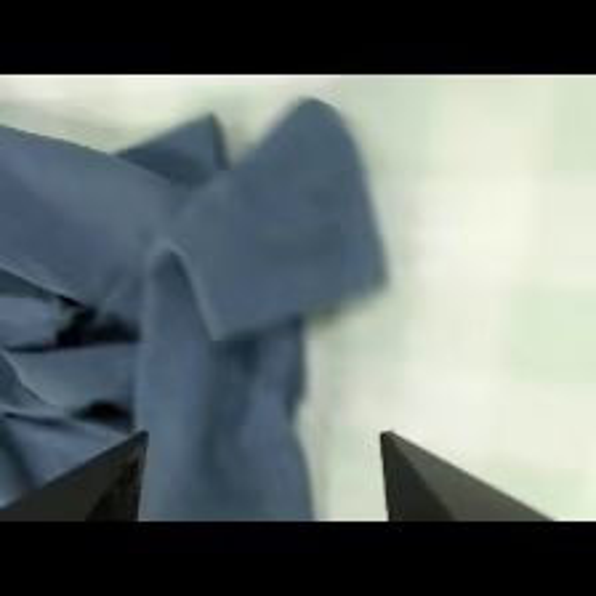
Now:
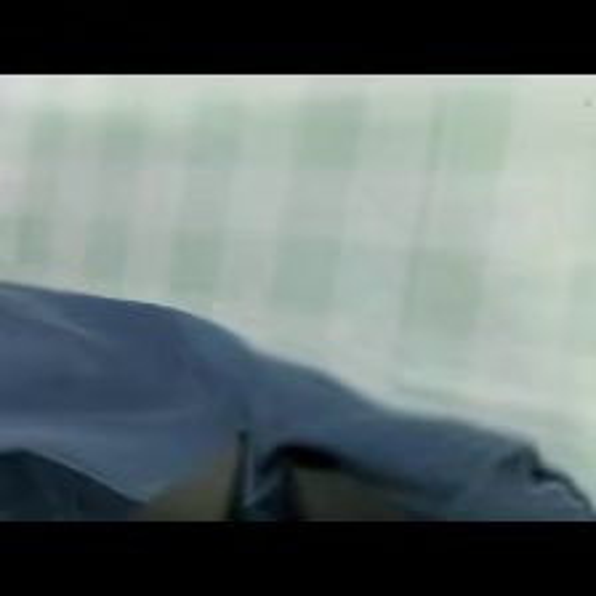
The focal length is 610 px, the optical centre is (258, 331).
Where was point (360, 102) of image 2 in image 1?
out of view
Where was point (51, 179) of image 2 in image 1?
out of view
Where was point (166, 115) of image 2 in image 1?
out of view
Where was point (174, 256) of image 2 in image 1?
out of view
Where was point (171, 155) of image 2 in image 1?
out of view
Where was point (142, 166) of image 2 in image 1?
out of view
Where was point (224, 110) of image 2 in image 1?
out of view
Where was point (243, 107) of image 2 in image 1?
out of view
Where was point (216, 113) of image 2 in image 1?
out of view
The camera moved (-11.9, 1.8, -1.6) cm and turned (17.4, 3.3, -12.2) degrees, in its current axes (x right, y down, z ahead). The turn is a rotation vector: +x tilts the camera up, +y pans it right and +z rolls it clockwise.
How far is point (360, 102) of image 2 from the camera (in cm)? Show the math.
Same point in image 1: out of view, so can't triangulate
Depth ~ 33.3 cm
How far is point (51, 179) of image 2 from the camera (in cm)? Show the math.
Same point in image 1: out of view, so can't triangulate
Depth ~ 44.8 cm
